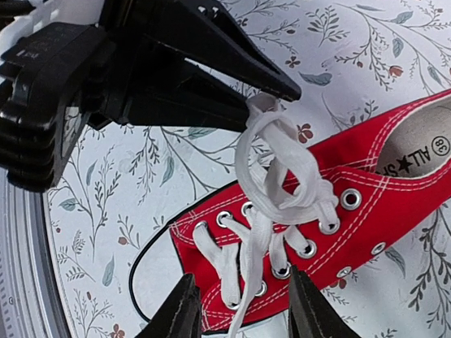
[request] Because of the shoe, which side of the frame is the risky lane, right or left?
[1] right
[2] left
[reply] [1] right
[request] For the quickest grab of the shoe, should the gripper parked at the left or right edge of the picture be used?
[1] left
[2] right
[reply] [2] right
